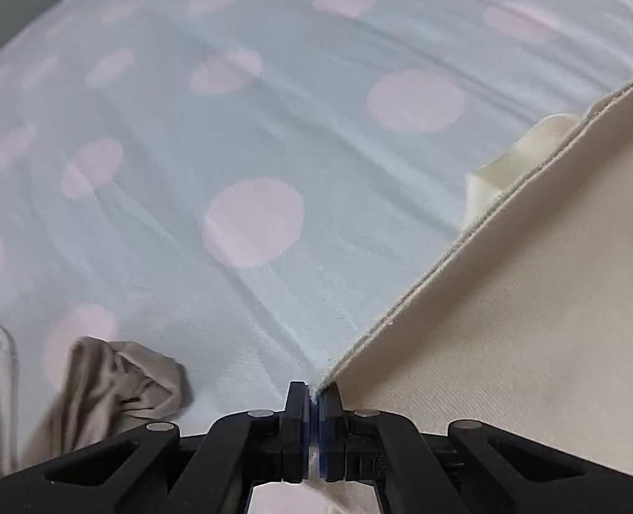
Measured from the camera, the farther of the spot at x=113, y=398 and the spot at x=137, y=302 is the spot at x=137, y=302.
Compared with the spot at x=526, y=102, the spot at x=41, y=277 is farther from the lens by 4.4 centimeters.
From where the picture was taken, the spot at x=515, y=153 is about 25.5 centimeters away.
